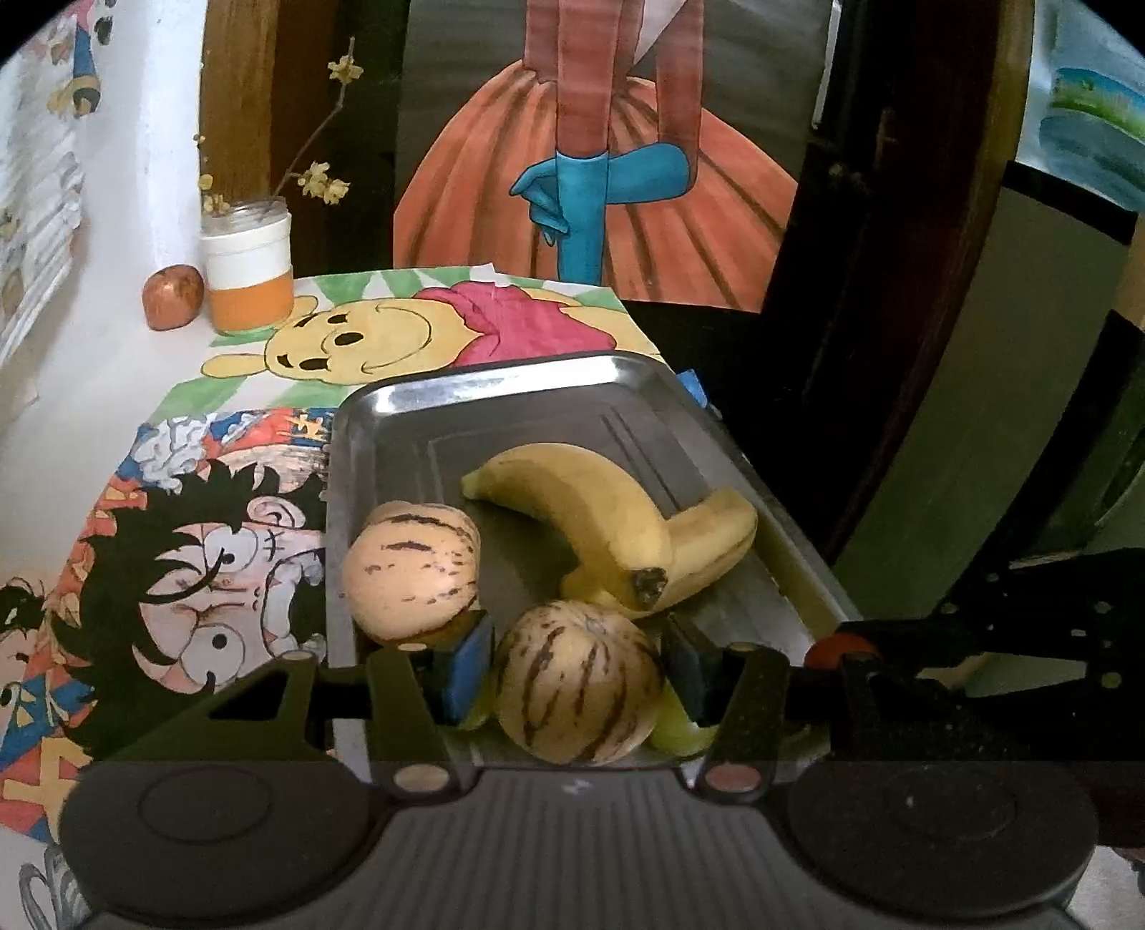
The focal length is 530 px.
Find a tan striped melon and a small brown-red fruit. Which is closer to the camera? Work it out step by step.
Tan striped melon: at (578, 673), depth ≈ 12.5 cm
Small brown-red fruit: at (172, 292), depth ≈ 35.1 cm
Compare the depths: 12.5 < 35.1
Closer: tan striped melon
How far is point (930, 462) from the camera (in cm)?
65.2
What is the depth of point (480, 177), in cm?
61.4
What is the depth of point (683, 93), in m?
0.570
